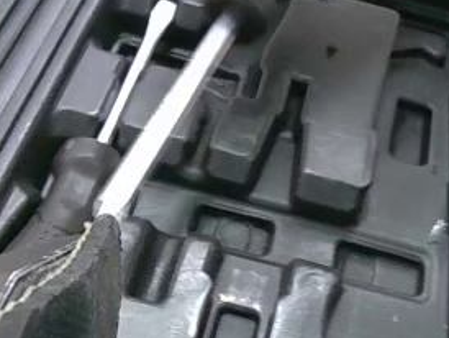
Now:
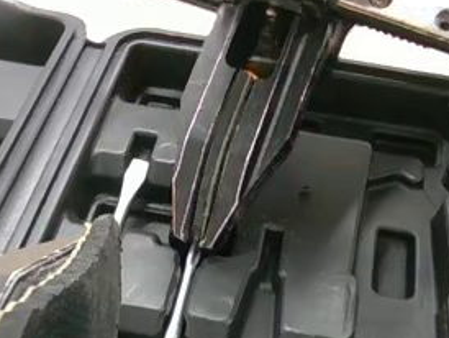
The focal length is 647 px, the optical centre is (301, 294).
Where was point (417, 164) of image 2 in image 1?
[441, 41]
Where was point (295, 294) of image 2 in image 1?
[318, 140]
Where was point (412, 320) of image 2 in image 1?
[424, 185]
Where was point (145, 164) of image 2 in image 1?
[172, 6]
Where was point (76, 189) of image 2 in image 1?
[101, 21]
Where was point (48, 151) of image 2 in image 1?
out of view
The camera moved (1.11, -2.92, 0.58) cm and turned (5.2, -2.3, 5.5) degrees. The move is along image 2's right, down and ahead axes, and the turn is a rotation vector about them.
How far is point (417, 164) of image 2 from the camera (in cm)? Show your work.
In image 1: (441, 41)
Lens distortion: small
With the camera's turn undone = (441, 41) rotated by (-5.2, 2.3, -5.5) degrees = (442, 92)
Parallax in y = 92 − 164 = -72 px
Pixels from centre = 92 − 294 = -202 px
Depth = (focal length × move down − pixels from centre × move ahead) ÷ parallax = (647 × (-2.92) − (-202) × 0.58) ÷ (-72) = (-1889.24 − (-117.16)) ÷ (-72) = -1772.08 ÷ (-72) = 24.6 cm
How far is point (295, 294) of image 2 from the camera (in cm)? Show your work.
In image 1: (318, 140)
Lens distortion: small
With the camera's turn undone = (318, 140) rotated by (-5.2, 2.3, -5.5) degrees = (332, 199)
Parallax in y = 199 − 294 = -95 px
Pixels from centre = 199 − 294 = -95 px
Depth = (focal length × move down − pixels from centre × move ahead) ÷ parallax = (647 × (-2.92) − (-95) × 0.58) ÷ (-95) = (-1889.24 − (-55.1)) ÷ (-95) = -1834.14 ÷ (-95) = 19.3 cm
